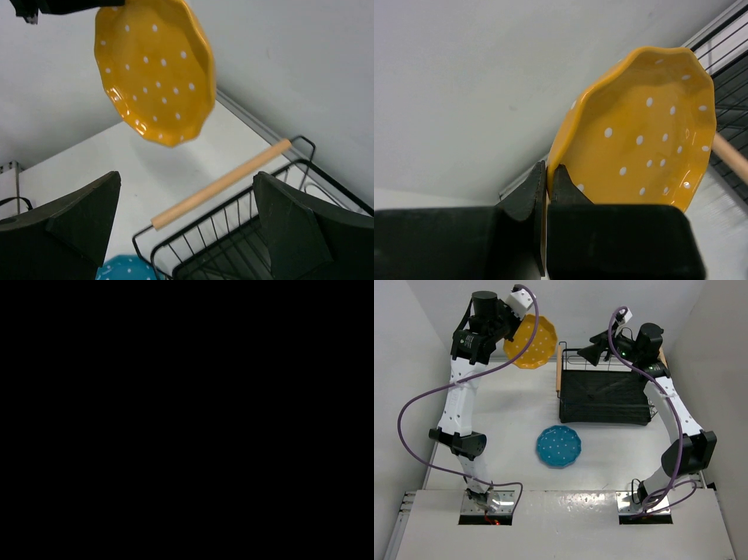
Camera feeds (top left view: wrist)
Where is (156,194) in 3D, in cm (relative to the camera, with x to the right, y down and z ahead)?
(-8.0, 14.4, 62.0)

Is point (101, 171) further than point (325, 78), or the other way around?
point (101, 171)

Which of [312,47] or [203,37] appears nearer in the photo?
[203,37]

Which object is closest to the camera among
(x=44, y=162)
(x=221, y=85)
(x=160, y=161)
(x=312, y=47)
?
(x=312, y=47)

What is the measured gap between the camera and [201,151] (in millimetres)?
689

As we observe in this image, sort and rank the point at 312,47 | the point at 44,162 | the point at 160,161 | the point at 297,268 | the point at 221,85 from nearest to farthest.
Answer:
the point at 297,268, the point at 312,47, the point at 160,161, the point at 44,162, the point at 221,85

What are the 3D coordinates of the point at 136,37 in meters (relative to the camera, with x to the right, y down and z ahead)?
(-0.062, -0.124, 0.287)

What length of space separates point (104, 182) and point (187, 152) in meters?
0.577

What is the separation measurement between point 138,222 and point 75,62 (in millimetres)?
534

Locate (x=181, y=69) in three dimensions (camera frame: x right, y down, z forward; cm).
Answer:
(-0.6, -7.9, 26.8)

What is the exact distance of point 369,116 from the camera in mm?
451

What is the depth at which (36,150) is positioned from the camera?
0.846 m

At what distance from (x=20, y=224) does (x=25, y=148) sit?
911 millimetres

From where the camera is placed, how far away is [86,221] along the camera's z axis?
0.100m

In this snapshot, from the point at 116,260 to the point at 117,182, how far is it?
449 millimetres

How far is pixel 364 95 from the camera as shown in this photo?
44.2 cm

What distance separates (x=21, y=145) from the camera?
809 mm

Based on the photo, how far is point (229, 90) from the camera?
86.9 cm

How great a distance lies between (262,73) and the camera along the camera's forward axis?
2.192 feet

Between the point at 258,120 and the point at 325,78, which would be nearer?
the point at 325,78

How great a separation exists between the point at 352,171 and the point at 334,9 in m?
0.350

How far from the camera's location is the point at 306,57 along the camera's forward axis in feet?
1.700

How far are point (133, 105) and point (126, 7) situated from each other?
0.423ft
